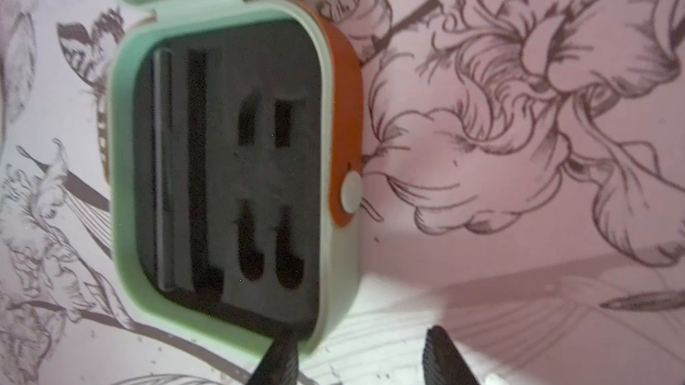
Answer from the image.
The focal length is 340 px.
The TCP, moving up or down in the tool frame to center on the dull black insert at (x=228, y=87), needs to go 5.4 cm up.
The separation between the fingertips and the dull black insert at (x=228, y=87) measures 9.1 cm.
